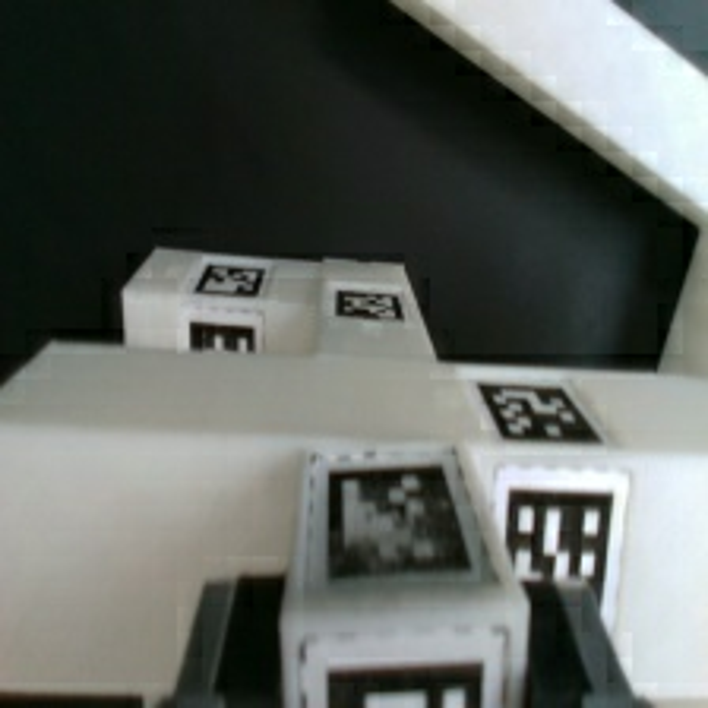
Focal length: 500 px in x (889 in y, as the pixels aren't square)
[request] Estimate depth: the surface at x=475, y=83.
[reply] It's about 0.176 m away.
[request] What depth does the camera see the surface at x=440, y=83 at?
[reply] 0.176 m.
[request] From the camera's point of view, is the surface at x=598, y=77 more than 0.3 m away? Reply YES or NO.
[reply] NO
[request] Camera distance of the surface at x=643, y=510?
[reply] The surface at x=643, y=510 sits about 0.098 m away.
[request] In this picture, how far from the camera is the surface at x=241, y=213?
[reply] I'd say 0.181 m.
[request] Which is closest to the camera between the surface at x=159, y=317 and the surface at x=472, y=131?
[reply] The nearer one is the surface at x=159, y=317.
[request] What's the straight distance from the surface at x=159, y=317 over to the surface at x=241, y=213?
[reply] It comes to 0.043 m.
